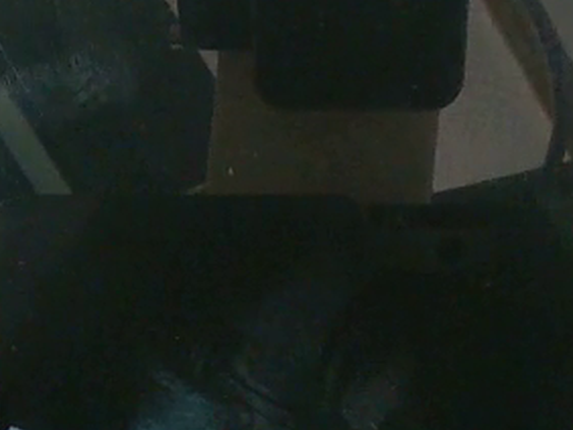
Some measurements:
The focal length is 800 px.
Looking through the camera, the point at (490, 380) is about 0.090m away.
The point at (98, 331) sits 0.089m from the camera.
The point at (322, 388) lies at roughly 0.090m from the camera.
Between the point at (490, 380) and the point at (508, 329), the distance is 0.006m.
The distance from the camera to the point at (5, 159) is 0.086m.
The point at (403, 278) appears at a camera distance of 0.087m.
The distance separating the point at (403, 278) and the point at (5, 159) is roughly 0.045m.
The distance between the camera and the point at (508, 329) comes out to 0.089m.
